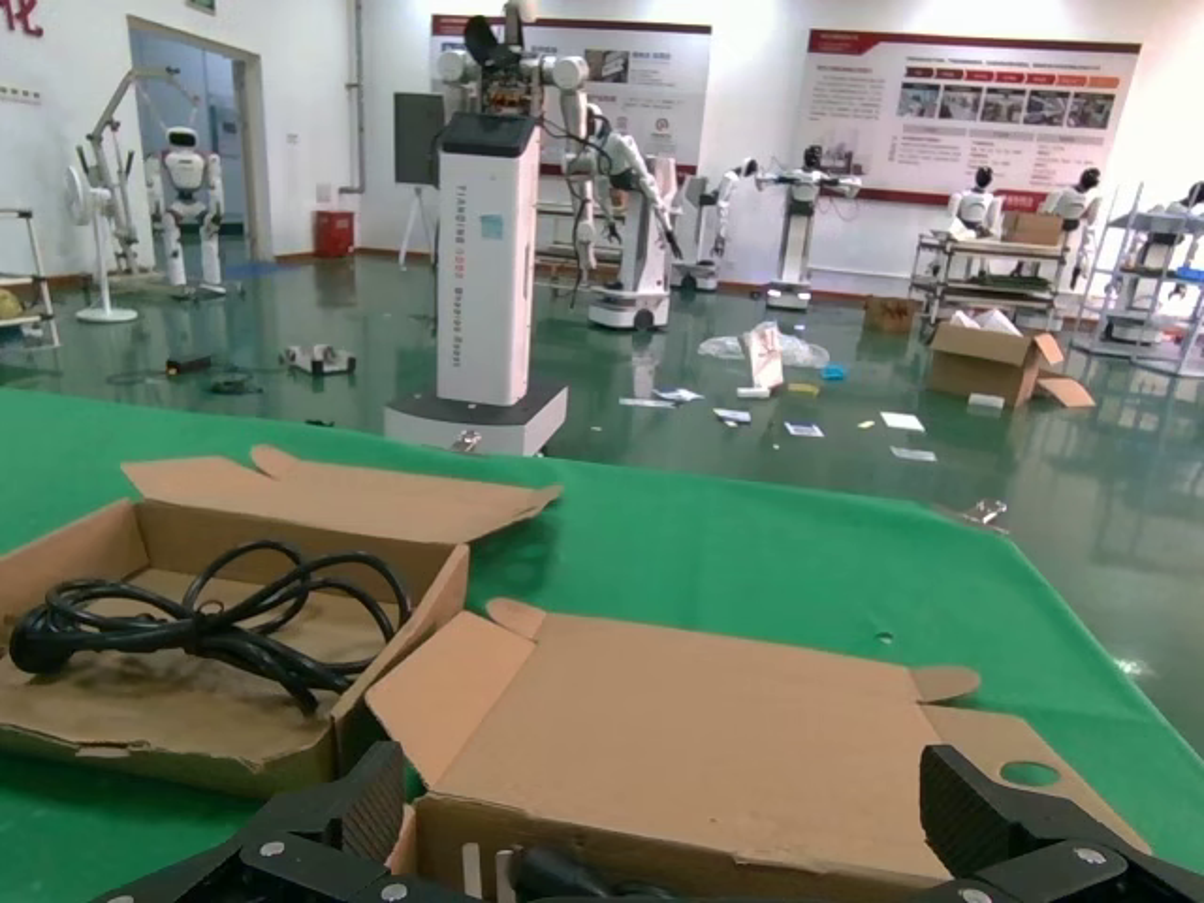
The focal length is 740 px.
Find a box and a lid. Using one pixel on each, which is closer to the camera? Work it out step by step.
Box: at (174, 715), depth ≈ 38.7 cm
Lid: at (332, 497), depth ≈ 60.6 cm
Comparison: 38.7 < 60.6
Closer: box
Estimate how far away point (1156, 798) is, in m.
0.387
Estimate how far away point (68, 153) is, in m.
4.717
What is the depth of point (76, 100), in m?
4.706
